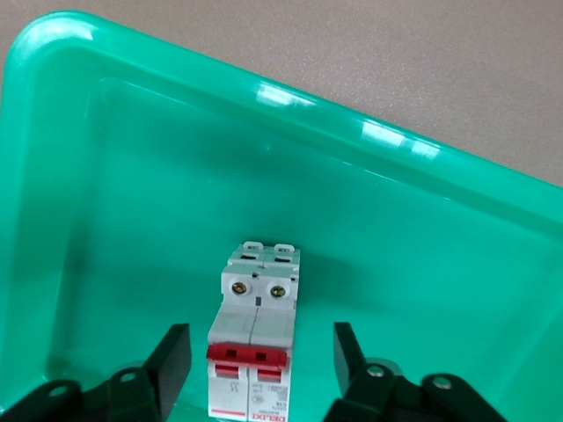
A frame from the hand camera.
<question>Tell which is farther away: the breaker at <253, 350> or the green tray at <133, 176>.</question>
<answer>the green tray</answer>
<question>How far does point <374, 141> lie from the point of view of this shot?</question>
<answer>14.7 cm</answer>
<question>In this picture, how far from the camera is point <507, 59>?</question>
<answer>16.0 cm</answer>
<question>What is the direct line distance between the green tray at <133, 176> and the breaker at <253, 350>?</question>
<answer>11.9 cm</answer>
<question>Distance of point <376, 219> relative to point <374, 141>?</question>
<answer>5.3 cm</answer>
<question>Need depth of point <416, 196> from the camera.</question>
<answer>18.0 cm</answer>
